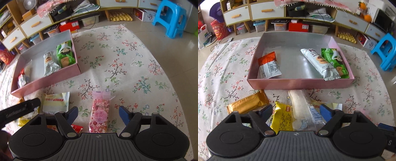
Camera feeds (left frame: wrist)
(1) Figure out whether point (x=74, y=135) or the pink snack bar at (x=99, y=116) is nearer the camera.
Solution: Point (x=74, y=135), it seems.
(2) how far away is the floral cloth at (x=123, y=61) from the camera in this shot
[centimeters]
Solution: Roughly 23.7 centimeters from the viewpoint.
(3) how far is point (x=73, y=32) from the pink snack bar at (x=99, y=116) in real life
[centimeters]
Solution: It comes to 96.0 centimeters.
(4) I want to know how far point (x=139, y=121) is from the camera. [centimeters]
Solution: Close to 7.3 centimeters.
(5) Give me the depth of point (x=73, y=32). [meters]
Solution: The camera is 0.844 meters from point (x=73, y=32).
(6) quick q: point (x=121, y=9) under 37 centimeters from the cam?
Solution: nope
